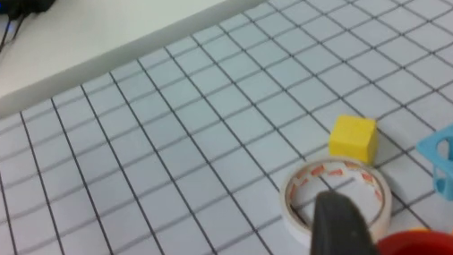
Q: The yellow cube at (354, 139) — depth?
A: 47.2 cm from the camera.
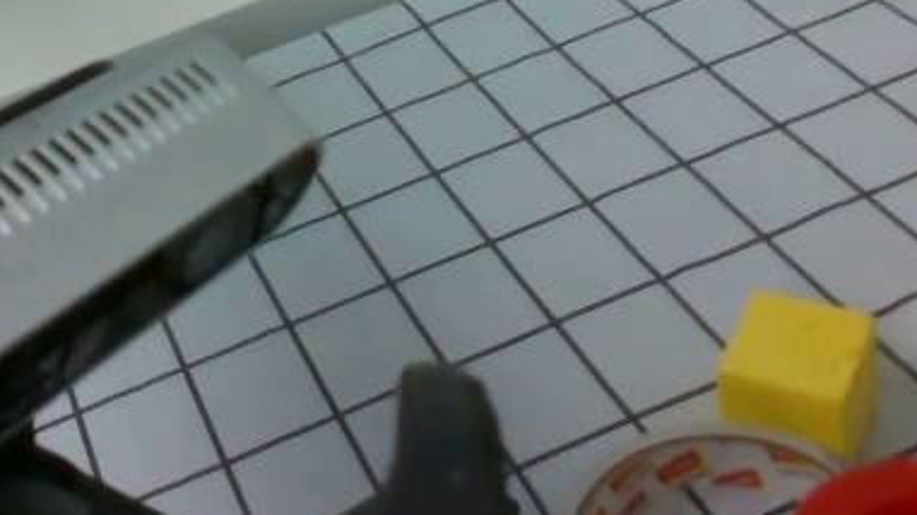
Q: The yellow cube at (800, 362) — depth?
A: 40.0 cm from the camera.
